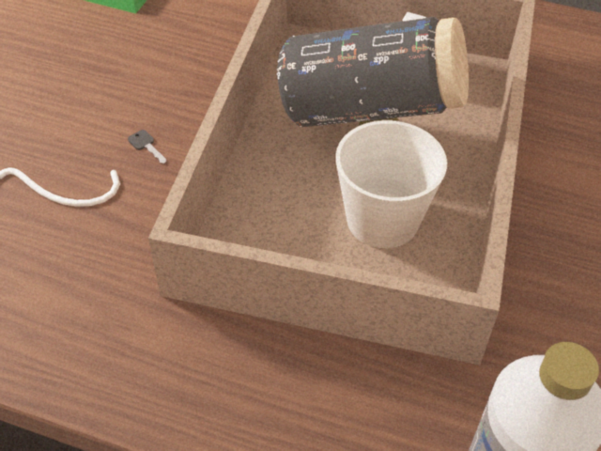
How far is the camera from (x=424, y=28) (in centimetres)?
68.7

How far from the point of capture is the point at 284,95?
2.378ft

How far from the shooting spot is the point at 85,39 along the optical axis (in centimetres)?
89.2

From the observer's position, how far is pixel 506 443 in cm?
49.9

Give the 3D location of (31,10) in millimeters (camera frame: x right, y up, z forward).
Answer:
(-295, 235, 923)

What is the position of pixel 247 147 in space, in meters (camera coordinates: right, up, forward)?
(-0.050, 0.074, 0.789)

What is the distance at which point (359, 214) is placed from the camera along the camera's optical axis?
684 millimetres

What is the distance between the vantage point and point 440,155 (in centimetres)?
68.0

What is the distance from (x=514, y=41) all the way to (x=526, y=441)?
0.475 metres

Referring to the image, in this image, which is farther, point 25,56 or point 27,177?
point 25,56

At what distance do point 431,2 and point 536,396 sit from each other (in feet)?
1.595

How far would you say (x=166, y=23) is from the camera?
912 mm

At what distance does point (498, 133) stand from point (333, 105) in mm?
182

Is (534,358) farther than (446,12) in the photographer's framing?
No

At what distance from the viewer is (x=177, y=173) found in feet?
2.529

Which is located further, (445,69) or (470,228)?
(470,228)

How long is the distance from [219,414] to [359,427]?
0.103 m
